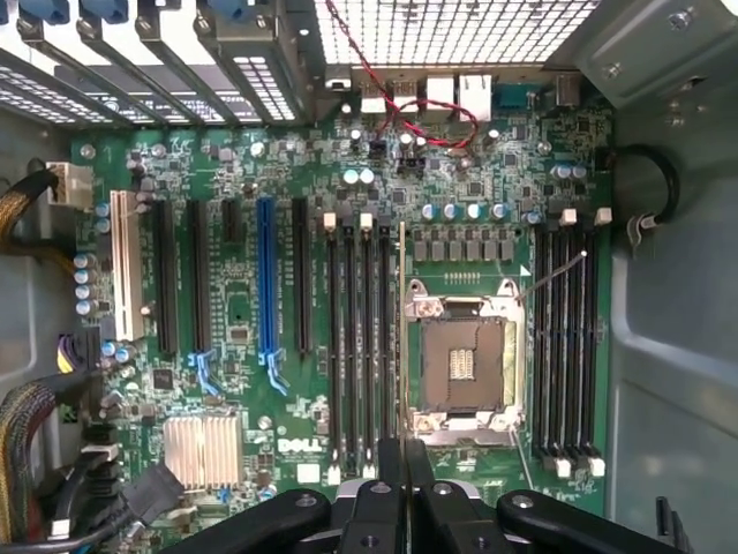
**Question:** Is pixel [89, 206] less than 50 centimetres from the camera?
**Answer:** yes

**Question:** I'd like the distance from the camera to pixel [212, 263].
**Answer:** I'd estimate 27.7 centimetres.

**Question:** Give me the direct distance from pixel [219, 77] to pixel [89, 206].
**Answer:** About 13.1 centimetres apart.

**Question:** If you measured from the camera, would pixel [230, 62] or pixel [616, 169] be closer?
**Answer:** Pixel [230, 62], by the look of it.

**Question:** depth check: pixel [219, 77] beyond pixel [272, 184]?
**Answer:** no

